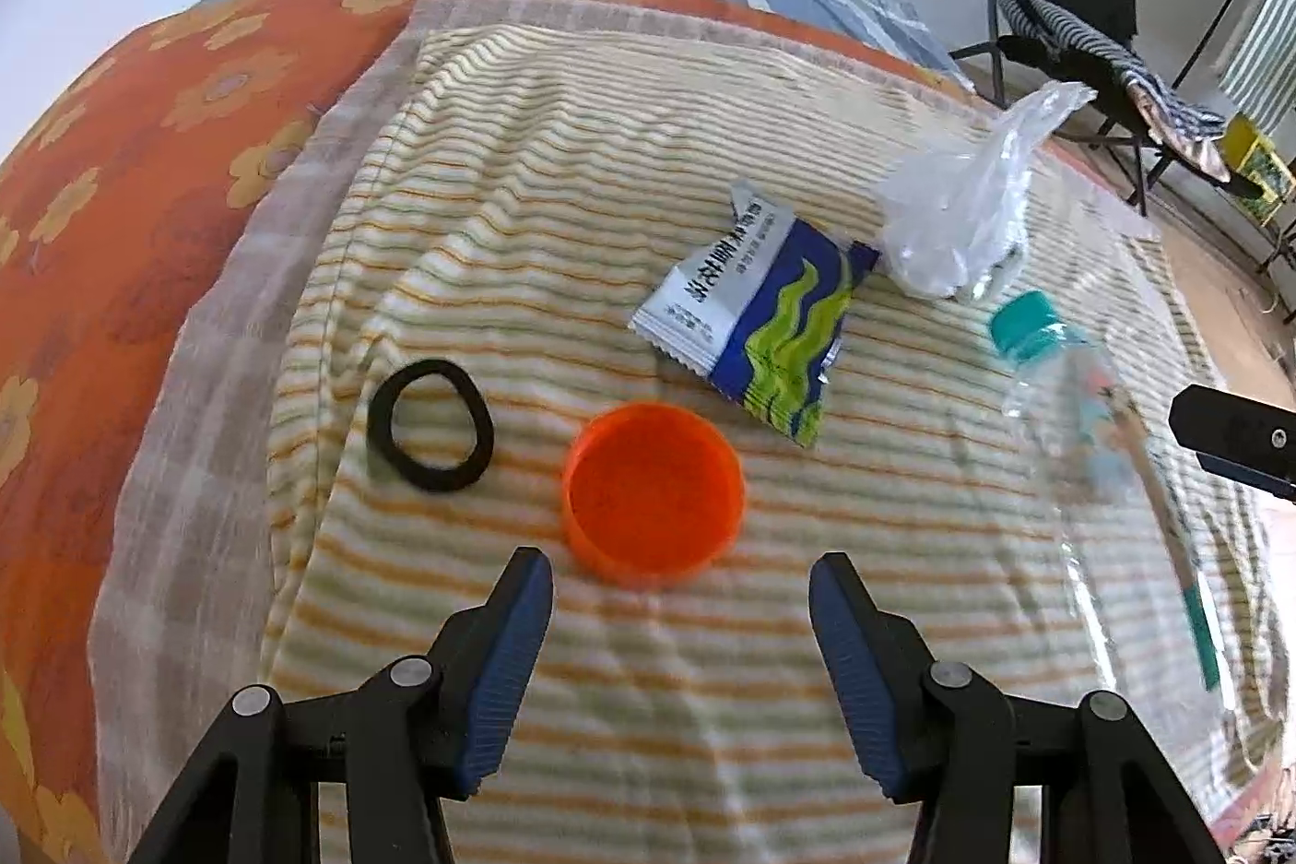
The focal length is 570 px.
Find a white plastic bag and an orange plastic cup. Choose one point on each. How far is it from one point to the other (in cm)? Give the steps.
White plastic bag: pixel (953, 233), depth ≈ 17.2 cm
Orange plastic cup: pixel (652, 479), depth ≈ 15.1 cm
Gap in the image plane ≈ 12.9 cm
Depth gap = 17.2 - 15.1 = 2.1 cm
Straight-line distance = sqrt(gap in the image plane^2 + depth gap^2) = sqrt(12.9^2 + 2.1^2) = 13.1 cm
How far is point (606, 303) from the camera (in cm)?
18.9
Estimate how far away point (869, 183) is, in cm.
26.4
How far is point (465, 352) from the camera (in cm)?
16.9
